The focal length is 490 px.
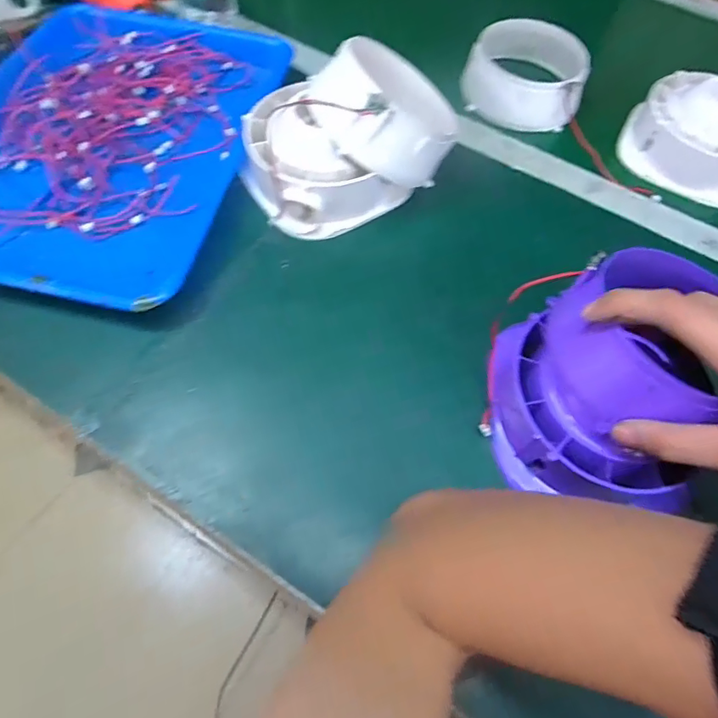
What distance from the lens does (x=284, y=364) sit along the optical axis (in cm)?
38.3

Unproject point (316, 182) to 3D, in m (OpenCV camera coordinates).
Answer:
(-0.032, -0.140, 0.375)

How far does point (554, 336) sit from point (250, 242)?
0.248 meters

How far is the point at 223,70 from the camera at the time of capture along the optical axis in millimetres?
487

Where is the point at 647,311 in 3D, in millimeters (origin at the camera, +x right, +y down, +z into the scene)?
(147, -25, 240)

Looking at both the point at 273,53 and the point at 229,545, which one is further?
the point at 273,53

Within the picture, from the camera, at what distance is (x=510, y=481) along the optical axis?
320mm

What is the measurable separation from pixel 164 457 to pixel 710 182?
542mm

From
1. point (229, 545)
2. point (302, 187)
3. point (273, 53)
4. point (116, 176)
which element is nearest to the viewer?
point (229, 545)

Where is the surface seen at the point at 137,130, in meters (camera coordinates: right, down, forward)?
(-0.202, -0.211, 0.441)

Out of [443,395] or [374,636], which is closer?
[374,636]

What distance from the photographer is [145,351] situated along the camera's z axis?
1.186ft

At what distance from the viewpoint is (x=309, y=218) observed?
402mm

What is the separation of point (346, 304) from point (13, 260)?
24.6cm

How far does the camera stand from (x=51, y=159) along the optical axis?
424 mm

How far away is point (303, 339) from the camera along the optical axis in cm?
39.1

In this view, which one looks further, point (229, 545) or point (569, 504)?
point (229, 545)

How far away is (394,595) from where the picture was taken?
8.62 inches

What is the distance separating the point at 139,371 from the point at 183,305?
0.184 feet

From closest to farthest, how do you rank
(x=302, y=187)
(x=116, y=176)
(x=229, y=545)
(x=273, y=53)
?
(x=229, y=545) → (x=302, y=187) → (x=116, y=176) → (x=273, y=53)

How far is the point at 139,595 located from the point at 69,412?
3.706ft

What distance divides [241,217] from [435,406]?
8.99 inches

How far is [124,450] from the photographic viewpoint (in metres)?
0.334
